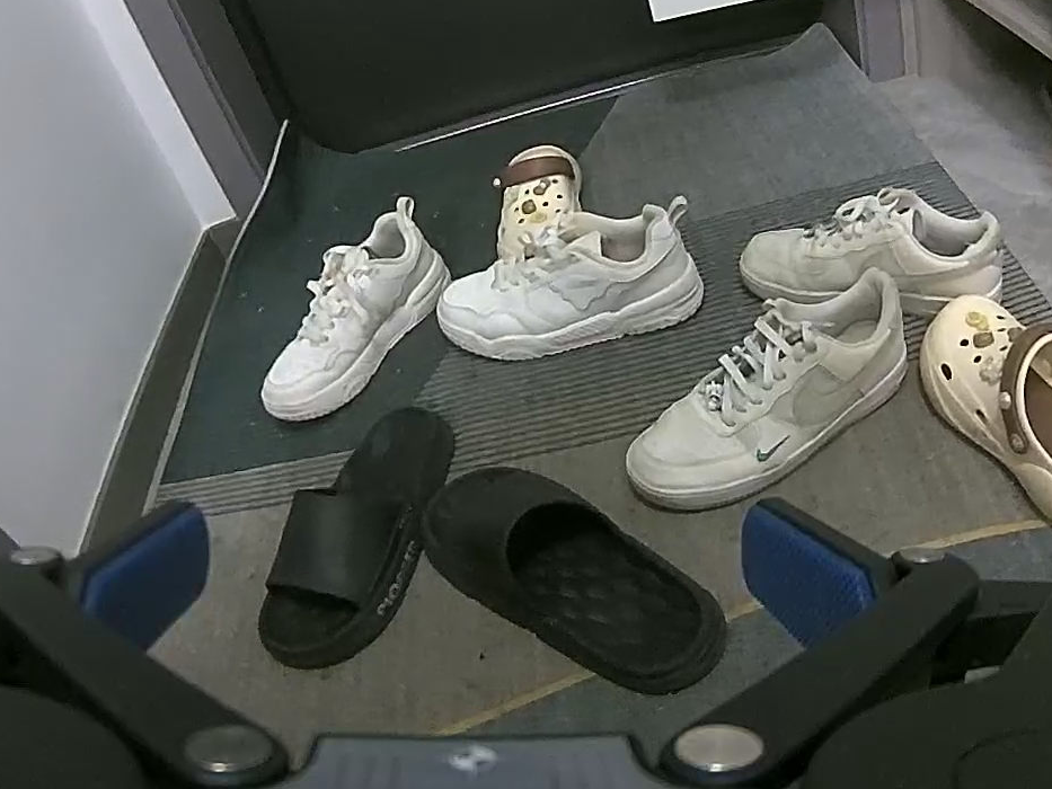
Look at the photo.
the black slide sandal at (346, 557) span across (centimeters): 12.2
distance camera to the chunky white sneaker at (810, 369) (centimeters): 64.1
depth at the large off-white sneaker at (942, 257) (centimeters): 68.6
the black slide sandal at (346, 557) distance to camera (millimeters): 702
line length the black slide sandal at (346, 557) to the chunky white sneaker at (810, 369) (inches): 16.5
